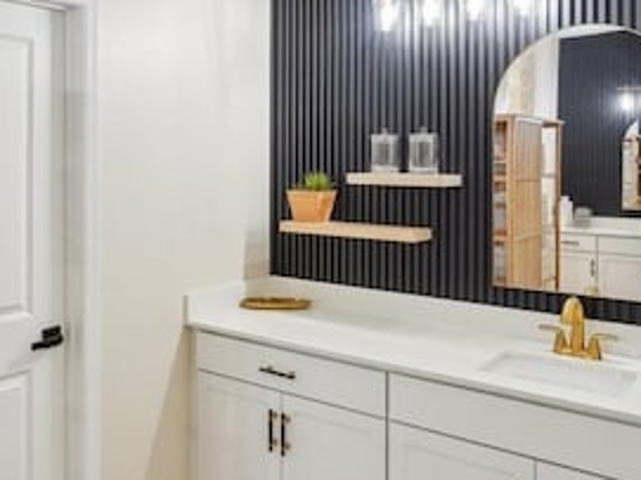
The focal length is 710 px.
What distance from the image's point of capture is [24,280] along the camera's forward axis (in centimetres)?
228

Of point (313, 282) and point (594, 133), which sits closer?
point (594, 133)

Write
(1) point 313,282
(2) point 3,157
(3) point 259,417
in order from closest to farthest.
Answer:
(2) point 3,157, (3) point 259,417, (1) point 313,282

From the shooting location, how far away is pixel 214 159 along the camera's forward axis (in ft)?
9.50

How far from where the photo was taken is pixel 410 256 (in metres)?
2.86

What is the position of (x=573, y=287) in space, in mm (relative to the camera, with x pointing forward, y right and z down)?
(2522, 843, 149)

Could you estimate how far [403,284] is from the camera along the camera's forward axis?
289cm

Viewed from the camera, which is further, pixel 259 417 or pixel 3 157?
pixel 259 417

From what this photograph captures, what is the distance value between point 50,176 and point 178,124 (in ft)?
1.87

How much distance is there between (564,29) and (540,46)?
91 millimetres

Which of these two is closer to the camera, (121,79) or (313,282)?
(121,79)

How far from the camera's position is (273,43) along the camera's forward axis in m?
3.15

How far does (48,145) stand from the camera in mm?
2303

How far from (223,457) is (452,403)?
101 cm

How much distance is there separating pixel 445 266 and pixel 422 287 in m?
0.13

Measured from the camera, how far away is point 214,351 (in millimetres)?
2739

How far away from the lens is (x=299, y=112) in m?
3.09

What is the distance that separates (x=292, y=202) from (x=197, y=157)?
0.44 m

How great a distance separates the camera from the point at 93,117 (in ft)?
7.62

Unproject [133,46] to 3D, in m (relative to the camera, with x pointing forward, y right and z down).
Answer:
(2.48, -0.68, -0.70)

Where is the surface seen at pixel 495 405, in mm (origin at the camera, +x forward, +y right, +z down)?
(2099, 479, 454)

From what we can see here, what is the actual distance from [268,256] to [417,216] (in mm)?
755

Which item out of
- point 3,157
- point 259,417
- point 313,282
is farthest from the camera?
point 313,282
